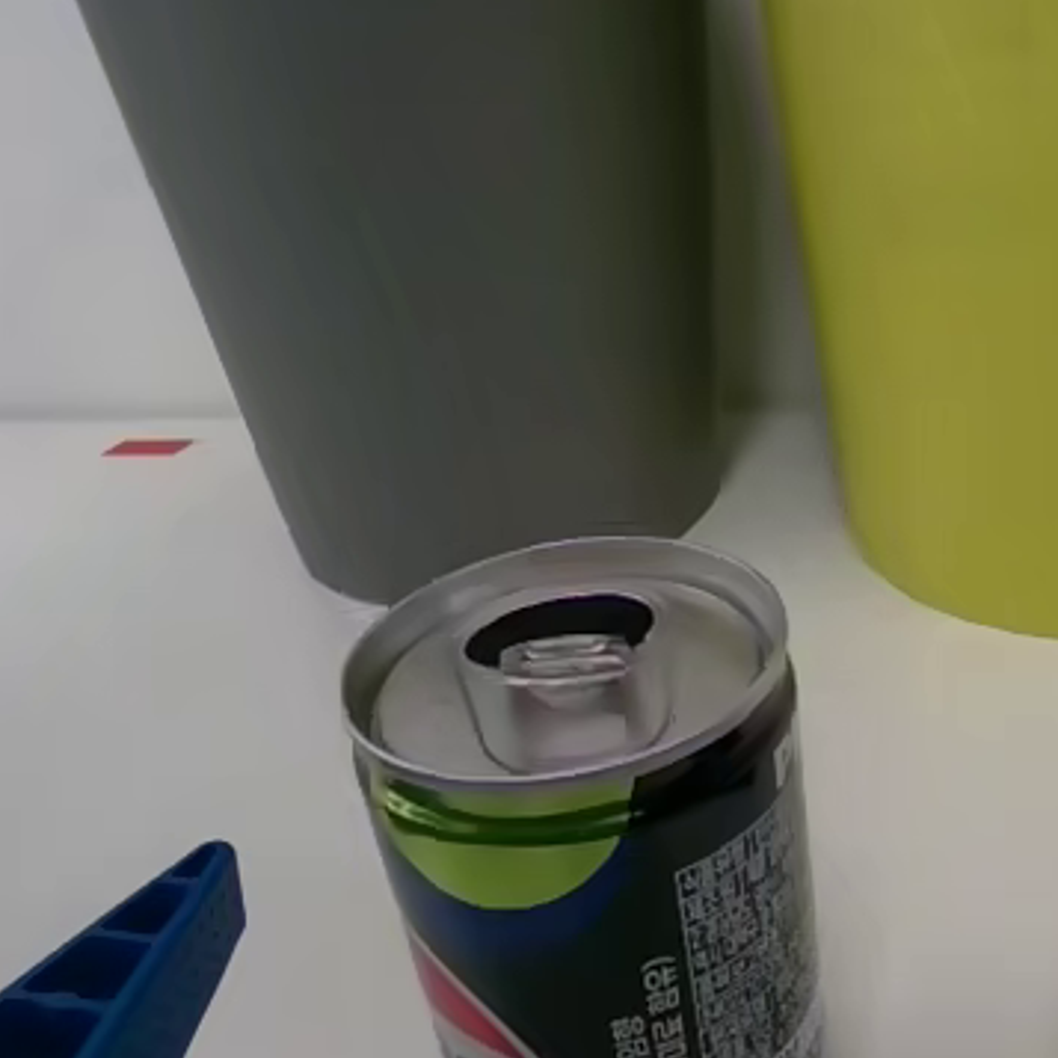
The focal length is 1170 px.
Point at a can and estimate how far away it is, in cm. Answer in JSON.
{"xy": [591, 831], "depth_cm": 11.6}
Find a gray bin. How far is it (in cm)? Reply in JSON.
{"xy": [428, 114], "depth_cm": 29.4}
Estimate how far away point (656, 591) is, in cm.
14.7
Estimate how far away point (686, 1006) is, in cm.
12.8
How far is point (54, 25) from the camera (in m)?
0.519
